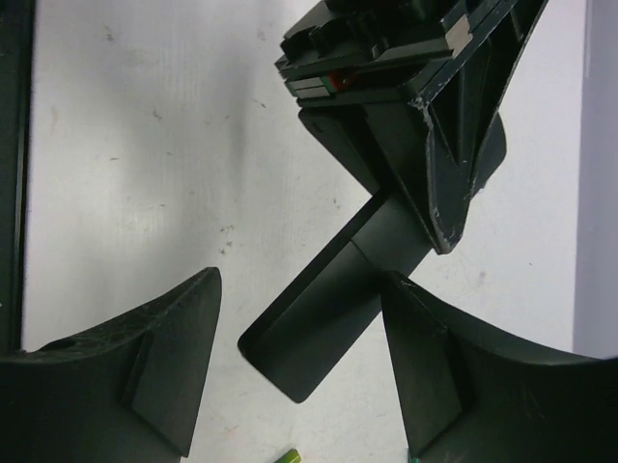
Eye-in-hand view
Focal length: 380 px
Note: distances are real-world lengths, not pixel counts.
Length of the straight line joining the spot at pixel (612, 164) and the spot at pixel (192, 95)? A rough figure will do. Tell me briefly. Roughly 0.65 m in a straight line.
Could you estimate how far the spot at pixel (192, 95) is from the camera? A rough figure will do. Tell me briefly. Maybe 0.26 m.
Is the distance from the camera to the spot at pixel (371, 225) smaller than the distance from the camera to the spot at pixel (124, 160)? Yes.
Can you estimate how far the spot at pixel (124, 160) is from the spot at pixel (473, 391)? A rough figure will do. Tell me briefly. My estimate is 0.23 m.
